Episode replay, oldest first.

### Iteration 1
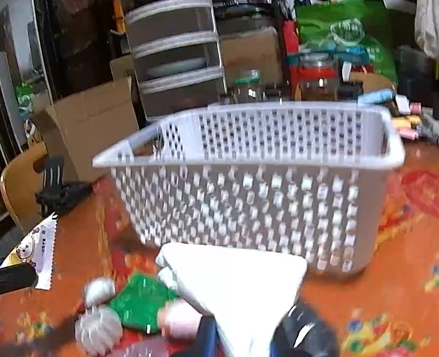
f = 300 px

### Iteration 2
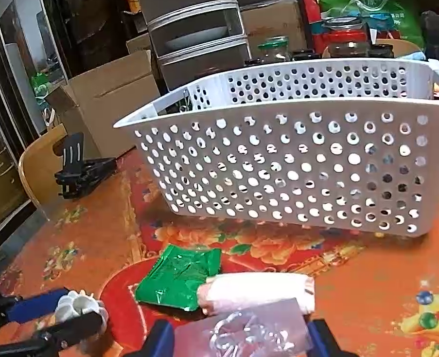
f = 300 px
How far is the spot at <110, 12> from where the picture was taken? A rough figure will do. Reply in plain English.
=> In this image, the depth of the spot at <110, 12> is roughly 46 in.
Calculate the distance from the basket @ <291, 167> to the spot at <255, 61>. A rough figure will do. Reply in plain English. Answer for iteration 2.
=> The basket @ <291, 167> and the spot at <255, 61> are 21 in apart.
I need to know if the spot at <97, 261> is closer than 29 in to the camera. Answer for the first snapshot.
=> Yes.
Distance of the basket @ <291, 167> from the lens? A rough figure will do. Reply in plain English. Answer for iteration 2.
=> The camera sees the basket @ <291, 167> at a depth of 8 in.
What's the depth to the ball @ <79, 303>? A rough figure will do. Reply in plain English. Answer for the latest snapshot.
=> The camera's distance to the ball @ <79, 303> comes out to 8 in.
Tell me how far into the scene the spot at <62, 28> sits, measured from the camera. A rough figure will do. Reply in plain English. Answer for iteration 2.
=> Relative to the camera, the spot at <62, 28> sits at a depth of 37 in.
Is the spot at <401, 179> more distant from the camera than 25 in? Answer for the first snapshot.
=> No.
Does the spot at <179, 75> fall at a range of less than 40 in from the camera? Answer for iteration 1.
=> Yes.
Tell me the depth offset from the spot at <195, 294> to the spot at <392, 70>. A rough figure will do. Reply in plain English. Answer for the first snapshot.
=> The spot at <392, 70> is farther from the camera than the spot at <195, 294> by 34 in.
